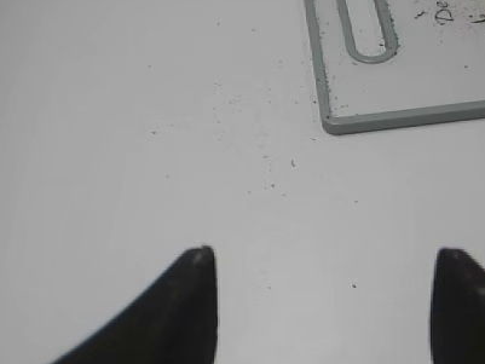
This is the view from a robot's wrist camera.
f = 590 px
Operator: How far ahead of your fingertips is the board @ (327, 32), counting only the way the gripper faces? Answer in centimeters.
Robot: 37.5 centimetres
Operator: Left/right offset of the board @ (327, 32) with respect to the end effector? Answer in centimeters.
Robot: right: 0.9 centimetres
